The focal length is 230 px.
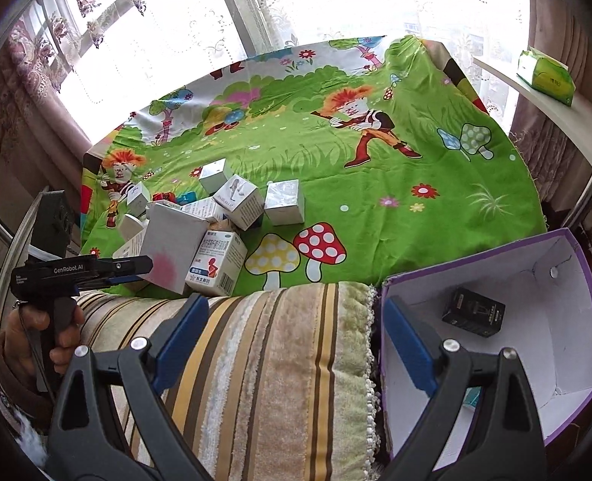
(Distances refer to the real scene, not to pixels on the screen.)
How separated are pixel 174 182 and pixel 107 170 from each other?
9.68 inches

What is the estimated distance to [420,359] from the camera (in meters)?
0.07

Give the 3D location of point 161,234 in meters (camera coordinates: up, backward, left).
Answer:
(0.005, -0.228, 0.149)

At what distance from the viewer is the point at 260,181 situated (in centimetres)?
34.9

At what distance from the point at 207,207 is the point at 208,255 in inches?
3.08

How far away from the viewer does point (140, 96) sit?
1.826 feet

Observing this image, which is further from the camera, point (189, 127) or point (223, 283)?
point (189, 127)

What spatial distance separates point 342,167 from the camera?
1.039 feet

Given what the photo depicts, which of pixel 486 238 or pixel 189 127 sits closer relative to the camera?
pixel 486 238

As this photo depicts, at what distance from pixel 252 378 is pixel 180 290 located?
0.488ft

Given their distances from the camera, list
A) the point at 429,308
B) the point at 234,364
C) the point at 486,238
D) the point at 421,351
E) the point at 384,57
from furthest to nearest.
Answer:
the point at 384,57, the point at 429,308, the point at 486,238, the point at 234,364, the point at 421,351

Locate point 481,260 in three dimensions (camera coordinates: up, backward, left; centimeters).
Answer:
(-2.3, -18.9, -19.4)

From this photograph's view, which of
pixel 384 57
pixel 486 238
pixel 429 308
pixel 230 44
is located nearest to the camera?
pixel 486 238

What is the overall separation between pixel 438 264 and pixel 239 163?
0.35 meters

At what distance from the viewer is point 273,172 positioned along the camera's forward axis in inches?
13.78

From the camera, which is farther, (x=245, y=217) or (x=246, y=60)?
(x=246, y=60)

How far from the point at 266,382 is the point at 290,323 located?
0.156 feet

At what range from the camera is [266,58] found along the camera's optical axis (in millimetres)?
500

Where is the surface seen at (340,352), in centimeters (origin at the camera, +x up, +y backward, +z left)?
(-7.7, -14.5, -3.0)

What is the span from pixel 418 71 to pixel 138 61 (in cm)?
79.6

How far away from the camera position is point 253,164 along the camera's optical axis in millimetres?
379

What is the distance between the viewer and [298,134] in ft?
1.32

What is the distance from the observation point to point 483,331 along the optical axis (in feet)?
0.69
